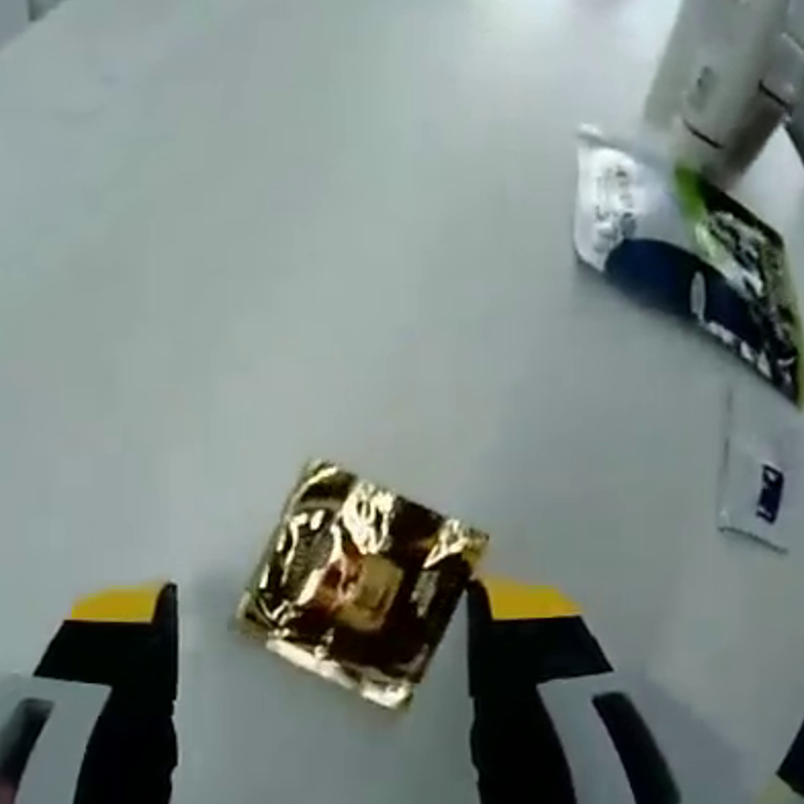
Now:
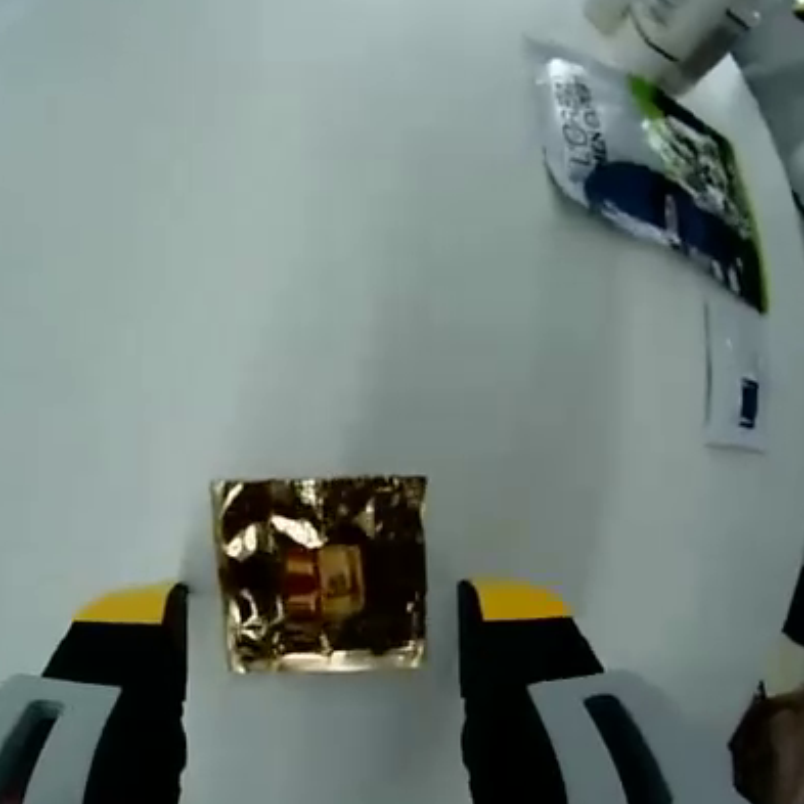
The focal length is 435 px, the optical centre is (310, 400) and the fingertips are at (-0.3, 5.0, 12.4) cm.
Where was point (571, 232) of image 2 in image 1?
[594, 303]
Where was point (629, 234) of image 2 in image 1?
[649, 306]
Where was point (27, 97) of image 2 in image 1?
[160, 128]
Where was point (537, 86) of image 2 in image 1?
[579, 170]
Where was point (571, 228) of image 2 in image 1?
[595, 299]
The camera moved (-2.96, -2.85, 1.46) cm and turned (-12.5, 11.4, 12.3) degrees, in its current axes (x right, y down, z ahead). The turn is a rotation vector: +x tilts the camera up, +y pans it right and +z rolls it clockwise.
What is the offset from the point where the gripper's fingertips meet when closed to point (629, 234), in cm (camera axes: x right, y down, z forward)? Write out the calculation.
Match in image 1: (649, 306)
Lens distortion: noticeable, but triangulation still works here
With the camera's turn undone = (649, 306) rotated by (12.5, -11.4, -12.3) degrees = (514, 158)
Shift in x = 514 − 629 = -115 px
Pixels from centre = 514 − 310 = 204 px
Depth = (focal length × move right − pixels from centre × move ahead) / shift = (435 × (-2.96) − 204 × 1.46) / (-115) = (-1287.6 − 297.84) / (-115) = -1585.44 / (-115) = 13.8 cm
Right of the camera ≈ 13.6 cm
Down from the camera ≈ -7.1 cm
From the fingertips = (right, down, depth) − fingertips = (13.6, -7.1, 13.8) − (-0.3, 5.0, 12.4) = (13.9, -12.1, 1.4) cm
If I closed now, would that point be between the fingertips? no
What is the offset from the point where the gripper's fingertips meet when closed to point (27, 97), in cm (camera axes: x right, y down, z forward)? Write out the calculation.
Match in image 1: (160, 128)
Lens distortion: too large to triangulate
Depth ≈ 13.4 cm
Right of the camera ≈ -13.5 cm
Down from the camera ≈ -14.4 cm
From the fingertips = (right, down, depth) − fingertips = (-13.5, -14.4, 13.4) − (-0.3, 5.0, 12.4) = (-13.2, -19.4, 1.0) cm
If I closed now, would that point be between the fingertips? no
